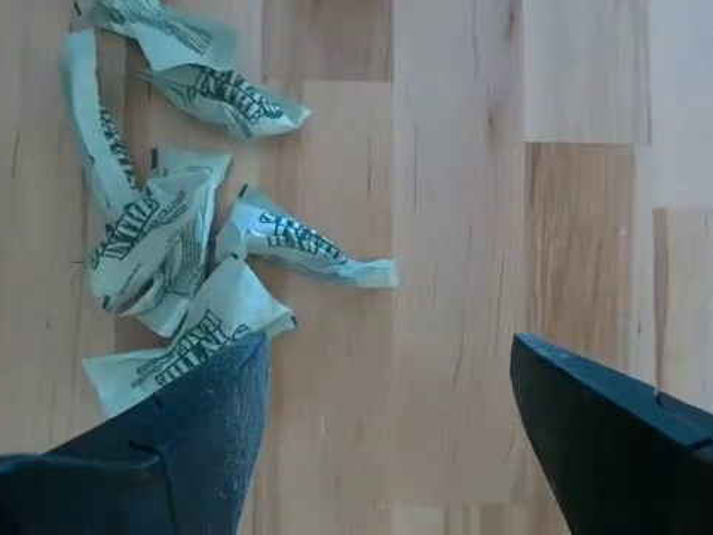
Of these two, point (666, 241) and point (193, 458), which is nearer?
point (193, 458)

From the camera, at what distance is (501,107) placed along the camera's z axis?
163mm

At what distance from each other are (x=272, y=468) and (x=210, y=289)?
0.060 m

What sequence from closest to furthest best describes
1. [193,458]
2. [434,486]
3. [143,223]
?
[193,458] → [143,223] → [434,486]

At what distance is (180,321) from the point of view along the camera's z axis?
0.143 metres

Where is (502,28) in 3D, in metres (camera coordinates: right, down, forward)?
(0.050, -0.081, 0.165)

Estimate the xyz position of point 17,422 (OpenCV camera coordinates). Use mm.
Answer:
(-106, 48, 147)

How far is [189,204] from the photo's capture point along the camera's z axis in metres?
0.142

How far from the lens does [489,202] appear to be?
0.160 meters

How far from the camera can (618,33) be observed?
16.7 centimetres

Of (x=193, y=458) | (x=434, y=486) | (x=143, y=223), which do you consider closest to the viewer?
(x=193, y=458)

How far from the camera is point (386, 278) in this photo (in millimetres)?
151

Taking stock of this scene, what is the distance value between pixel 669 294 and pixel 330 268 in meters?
0.114

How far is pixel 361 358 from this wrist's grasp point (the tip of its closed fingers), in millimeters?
47

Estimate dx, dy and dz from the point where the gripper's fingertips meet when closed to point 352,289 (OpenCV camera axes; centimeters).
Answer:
(-1.0, -1.2, 4.6)

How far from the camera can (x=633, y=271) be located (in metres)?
0.162

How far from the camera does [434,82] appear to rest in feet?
0.530

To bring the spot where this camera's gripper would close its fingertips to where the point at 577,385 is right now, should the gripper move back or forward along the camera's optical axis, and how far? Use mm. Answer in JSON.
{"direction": "back", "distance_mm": 29}

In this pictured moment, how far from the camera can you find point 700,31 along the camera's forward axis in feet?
0.554

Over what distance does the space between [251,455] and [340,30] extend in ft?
0.442

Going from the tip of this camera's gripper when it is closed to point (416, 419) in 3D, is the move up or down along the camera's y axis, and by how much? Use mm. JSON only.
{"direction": "down", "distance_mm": 30}

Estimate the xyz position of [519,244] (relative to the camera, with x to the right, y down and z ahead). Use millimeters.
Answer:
(54, -8, 160)

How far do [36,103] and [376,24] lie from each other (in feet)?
0.375

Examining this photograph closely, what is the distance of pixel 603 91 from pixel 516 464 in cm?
12.8

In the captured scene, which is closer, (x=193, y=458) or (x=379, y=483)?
(x=193, y=458)

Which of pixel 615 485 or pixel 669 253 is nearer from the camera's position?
pixel 615 485
